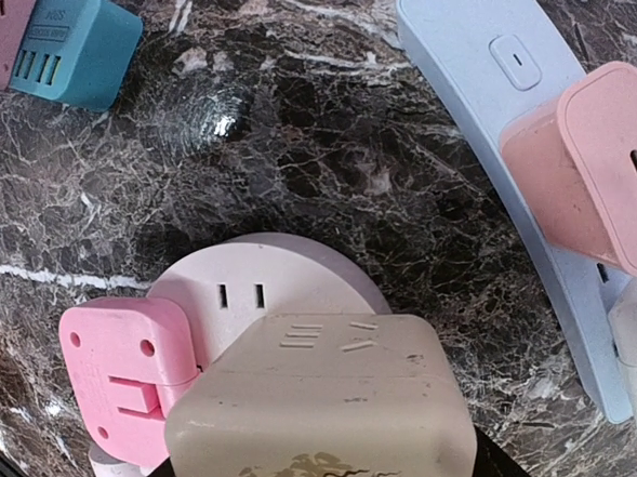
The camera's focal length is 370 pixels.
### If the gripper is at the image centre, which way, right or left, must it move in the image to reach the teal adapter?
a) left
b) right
a

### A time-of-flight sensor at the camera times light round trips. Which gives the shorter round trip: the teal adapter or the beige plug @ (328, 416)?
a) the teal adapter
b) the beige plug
b

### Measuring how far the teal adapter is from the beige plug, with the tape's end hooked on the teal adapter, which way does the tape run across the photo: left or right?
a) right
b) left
a

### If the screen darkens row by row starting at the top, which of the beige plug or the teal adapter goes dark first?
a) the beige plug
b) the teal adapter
b

